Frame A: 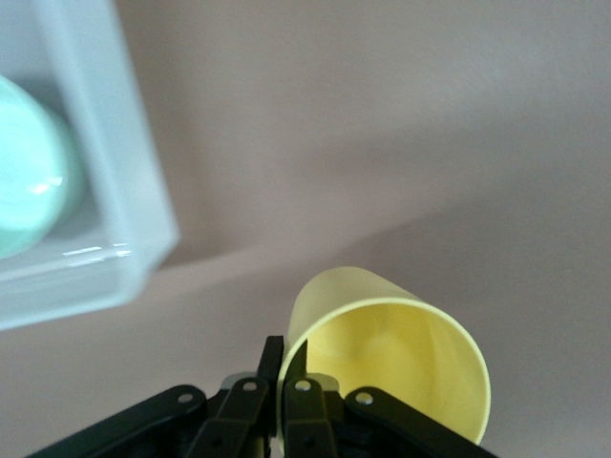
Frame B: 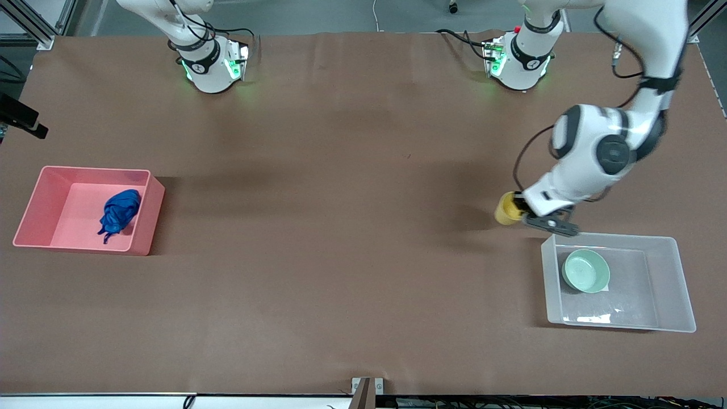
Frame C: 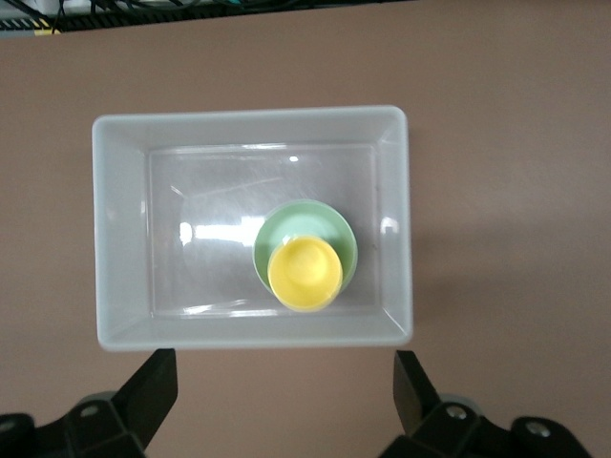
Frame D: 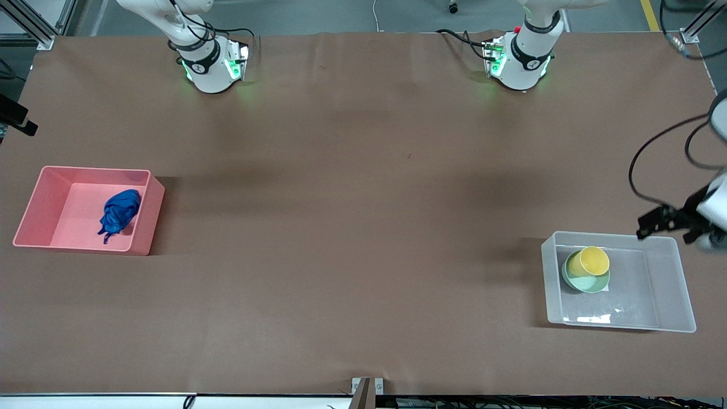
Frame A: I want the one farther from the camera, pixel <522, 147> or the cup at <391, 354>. Farther: pixel <522, 147>
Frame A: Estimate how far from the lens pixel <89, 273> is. Somewhere near 27.3 cm.
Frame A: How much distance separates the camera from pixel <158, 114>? It's roughly 26.2 cm from the lens.
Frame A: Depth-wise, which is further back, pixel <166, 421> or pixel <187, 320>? Pixel <187, 320> lies farther out.
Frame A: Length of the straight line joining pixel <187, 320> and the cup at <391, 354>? Close to 16.4 cm.
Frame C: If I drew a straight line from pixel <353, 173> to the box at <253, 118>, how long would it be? My estimate is 15.1 cm.
